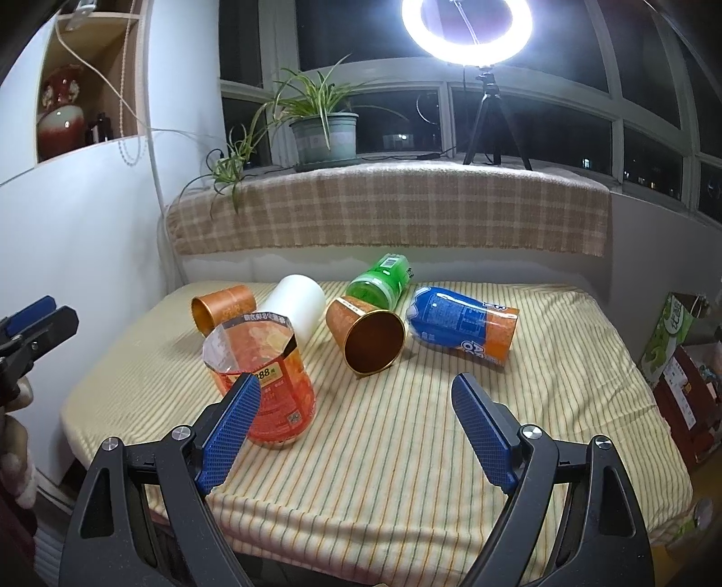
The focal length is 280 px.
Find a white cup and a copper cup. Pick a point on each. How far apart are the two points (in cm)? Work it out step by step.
White cup: at (297, 298), depth ≈ 32.0 cm
Copper cup: at (369, 335), depth ≈ 29.7 cm
Offset in the image plane ≈ 9.2 cm
Depth offset = 32.0 - 29.7 = 2.3 cm
Distance = √(offset in the image plane² + depth offset²) = √(9.2² + 2.3²) = 9.5 cm
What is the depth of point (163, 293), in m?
0.56
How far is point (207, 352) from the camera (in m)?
0.20
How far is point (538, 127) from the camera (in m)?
0.81
